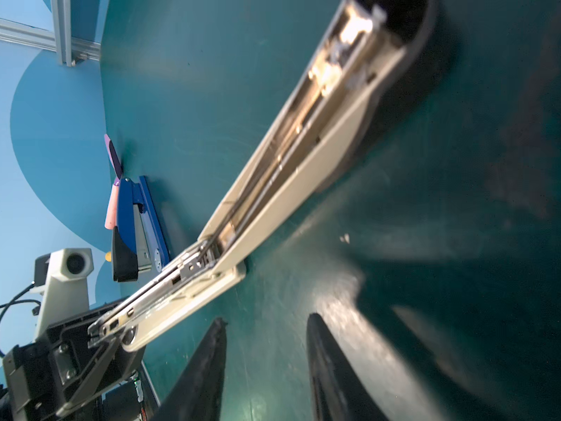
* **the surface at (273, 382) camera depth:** 15.2 cm
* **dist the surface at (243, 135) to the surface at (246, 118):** 1.0 cm
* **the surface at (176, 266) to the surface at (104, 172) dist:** 68.1 cm
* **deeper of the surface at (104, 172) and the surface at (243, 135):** The surface at (104, 172)
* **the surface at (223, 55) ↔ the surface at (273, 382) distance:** 19.9 cm
